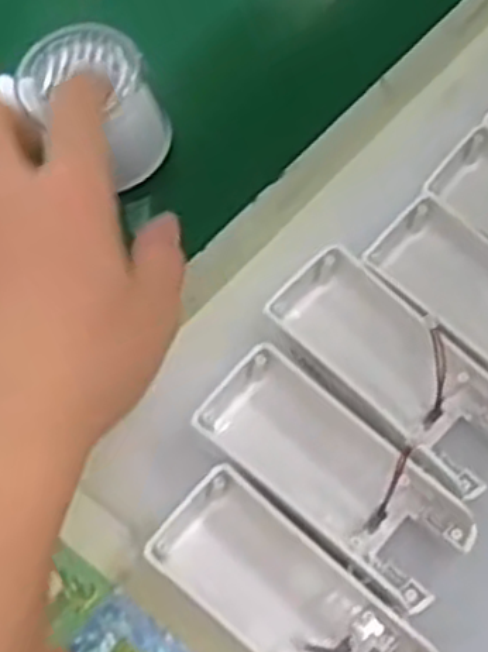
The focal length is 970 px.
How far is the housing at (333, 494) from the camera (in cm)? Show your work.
Endpoints: (205, 399), (432, 601)
Real size: about 11.6 cm
Size in pixels = sqrt((432 - 205)^2 + (601 - 399)^2) = 304 px
Distance = focal length * real size / size in pixels = 970 * 11.6 / 304 = 37.0 cm
